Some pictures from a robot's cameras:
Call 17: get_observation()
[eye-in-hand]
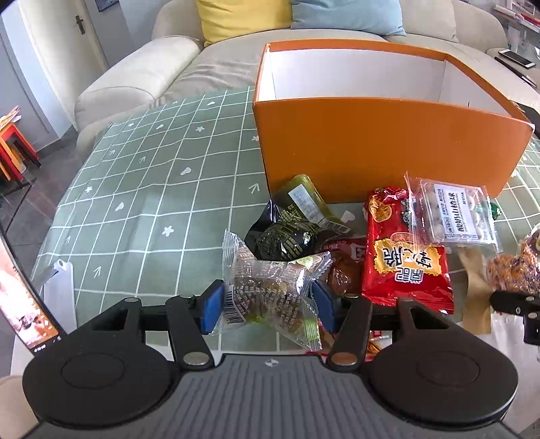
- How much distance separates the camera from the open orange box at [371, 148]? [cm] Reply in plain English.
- Roughly 19.4 centimeters from the viewpoint.
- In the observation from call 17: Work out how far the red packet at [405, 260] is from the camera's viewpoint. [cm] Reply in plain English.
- Estimated at 17.7 centimeters.
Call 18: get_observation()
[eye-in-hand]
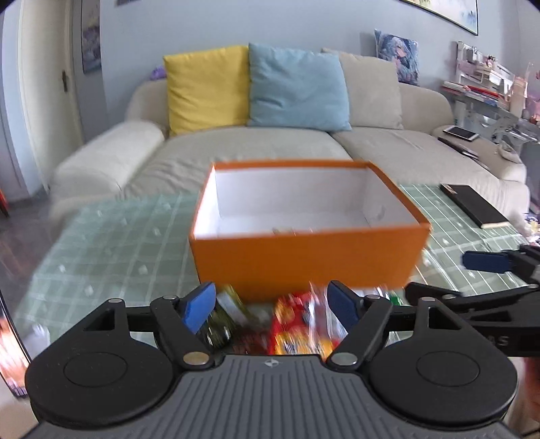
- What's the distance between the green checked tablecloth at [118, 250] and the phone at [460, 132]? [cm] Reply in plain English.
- My estimate is 167.3 centimeters.
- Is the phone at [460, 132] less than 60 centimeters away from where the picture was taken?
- nope
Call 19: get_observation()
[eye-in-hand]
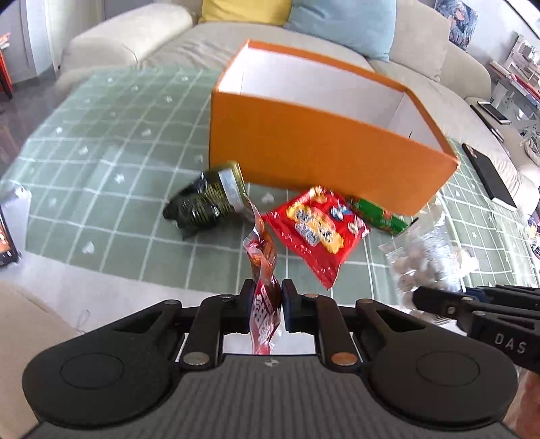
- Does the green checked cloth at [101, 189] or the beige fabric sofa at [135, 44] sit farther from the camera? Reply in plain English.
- The beige fabric sofa, it's more distant.
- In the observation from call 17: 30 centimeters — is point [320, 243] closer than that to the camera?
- yep
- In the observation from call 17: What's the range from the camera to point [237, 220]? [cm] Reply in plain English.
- It's 26.0 centimeters away.
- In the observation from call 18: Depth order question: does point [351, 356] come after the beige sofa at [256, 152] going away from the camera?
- nope
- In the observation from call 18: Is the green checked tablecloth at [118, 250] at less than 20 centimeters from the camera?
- nope
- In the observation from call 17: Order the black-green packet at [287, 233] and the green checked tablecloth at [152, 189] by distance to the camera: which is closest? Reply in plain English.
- The black-green packet is in front.
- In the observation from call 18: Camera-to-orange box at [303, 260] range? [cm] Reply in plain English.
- Approximately 28.2 centimeters.
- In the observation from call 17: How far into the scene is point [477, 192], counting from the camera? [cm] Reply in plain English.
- 19.4 centimeters or so.
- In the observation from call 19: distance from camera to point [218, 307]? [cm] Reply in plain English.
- Approximately 9.1 centimeters.
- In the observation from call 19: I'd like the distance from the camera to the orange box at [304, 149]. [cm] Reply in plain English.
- The camera is 25.5 centimeters from the orange box at [304, 149].
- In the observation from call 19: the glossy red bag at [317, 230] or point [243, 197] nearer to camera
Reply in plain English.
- Going with the glossy red bag at [317, 230].
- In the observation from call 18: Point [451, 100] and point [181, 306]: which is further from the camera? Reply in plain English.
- Point [451, 100] is the more distant one.
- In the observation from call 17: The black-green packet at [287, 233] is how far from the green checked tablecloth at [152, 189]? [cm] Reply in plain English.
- About 20.9 centimeters.
